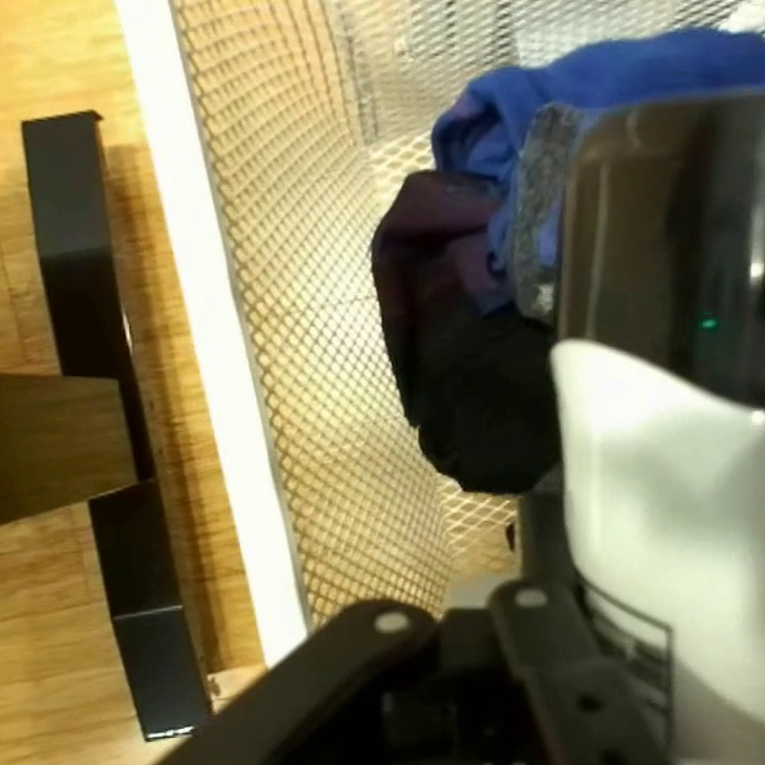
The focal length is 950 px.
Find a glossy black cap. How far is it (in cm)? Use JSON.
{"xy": [715, 272], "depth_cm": 11.4}
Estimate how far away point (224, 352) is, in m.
0.223
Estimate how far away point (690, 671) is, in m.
0.123
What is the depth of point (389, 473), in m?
0.316
